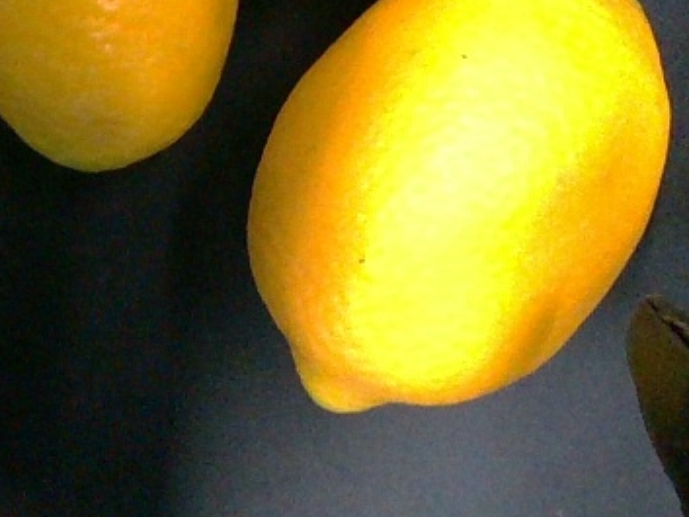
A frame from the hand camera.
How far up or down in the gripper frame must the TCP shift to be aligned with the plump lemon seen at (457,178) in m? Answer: Up: 0.007 meters
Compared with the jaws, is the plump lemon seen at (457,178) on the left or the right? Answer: Right
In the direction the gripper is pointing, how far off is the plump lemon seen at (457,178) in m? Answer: ~0.023 meters
